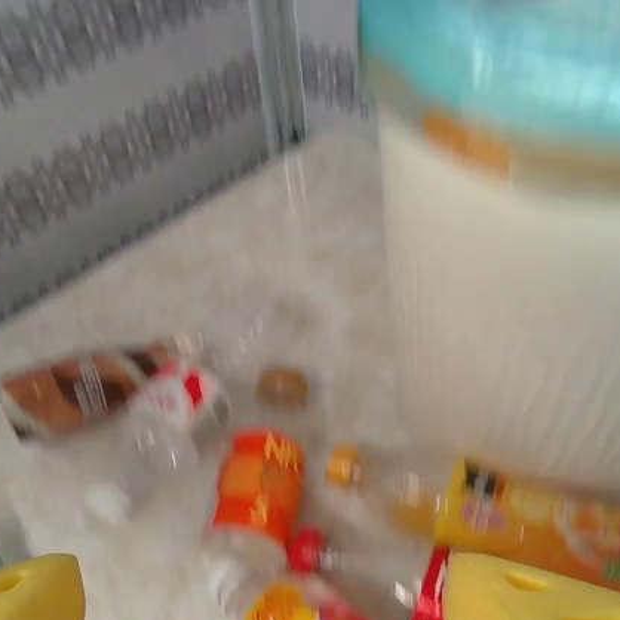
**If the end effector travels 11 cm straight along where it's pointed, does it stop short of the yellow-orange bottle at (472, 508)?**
Yes

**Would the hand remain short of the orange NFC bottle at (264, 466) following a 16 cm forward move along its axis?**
Yes

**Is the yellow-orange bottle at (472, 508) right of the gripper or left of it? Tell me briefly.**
Right, as far as I can tell.

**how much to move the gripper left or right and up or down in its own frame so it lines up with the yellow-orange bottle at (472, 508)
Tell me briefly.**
Shift 12.4 cm right and 15.4 cm down.

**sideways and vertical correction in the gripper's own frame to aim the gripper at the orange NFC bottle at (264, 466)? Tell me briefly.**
Move the gripper 0.2 cm right and 15.6 cm down.

